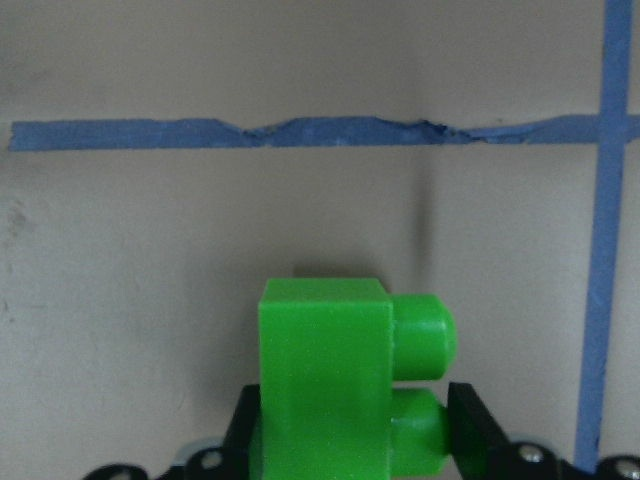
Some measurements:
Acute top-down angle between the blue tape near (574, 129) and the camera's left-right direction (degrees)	1
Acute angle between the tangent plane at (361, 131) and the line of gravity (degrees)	90
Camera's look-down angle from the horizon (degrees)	82
